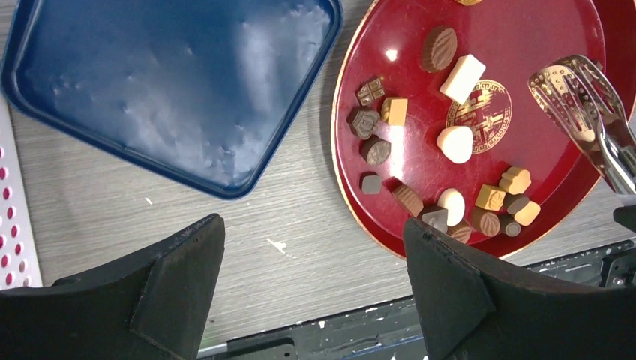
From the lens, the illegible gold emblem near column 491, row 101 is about 12.0 inches away.
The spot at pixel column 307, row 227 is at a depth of 12.4 inches.
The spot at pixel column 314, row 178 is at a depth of 11.7 inches.
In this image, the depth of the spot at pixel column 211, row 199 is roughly 11.2 inches.
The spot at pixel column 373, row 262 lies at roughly 13.6 inches from the camera.
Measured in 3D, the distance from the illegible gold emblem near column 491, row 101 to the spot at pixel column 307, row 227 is 8.3 inches.
